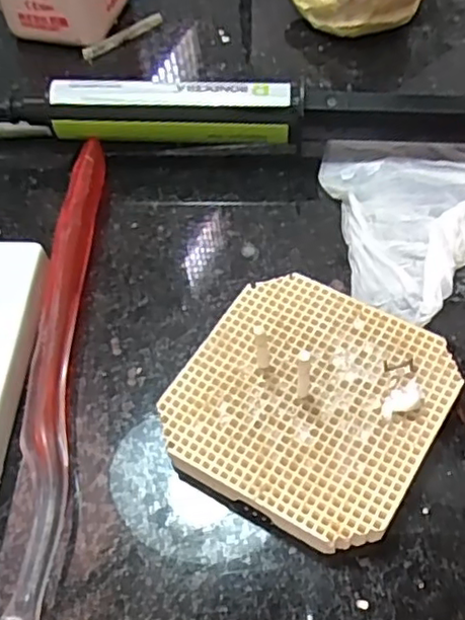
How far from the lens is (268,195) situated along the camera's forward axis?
0.223 m

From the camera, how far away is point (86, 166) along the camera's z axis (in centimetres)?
21.7

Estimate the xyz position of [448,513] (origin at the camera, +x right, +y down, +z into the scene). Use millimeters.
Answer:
(54, 51, 151)

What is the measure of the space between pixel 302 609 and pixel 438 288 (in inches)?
3.87

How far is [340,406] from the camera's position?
0.161m

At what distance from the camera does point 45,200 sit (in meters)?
0.227

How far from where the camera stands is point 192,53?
26.6cm

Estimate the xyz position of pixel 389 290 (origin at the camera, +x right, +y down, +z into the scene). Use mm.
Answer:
(47, -4, 193)

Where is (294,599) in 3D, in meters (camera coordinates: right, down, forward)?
(0.015, 0.069, 0.141)

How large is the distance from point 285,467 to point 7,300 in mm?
95

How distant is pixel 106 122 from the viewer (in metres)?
0.222

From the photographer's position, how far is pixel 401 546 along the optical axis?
0.482ft

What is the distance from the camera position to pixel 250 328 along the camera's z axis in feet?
0.580

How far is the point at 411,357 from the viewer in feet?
0.552
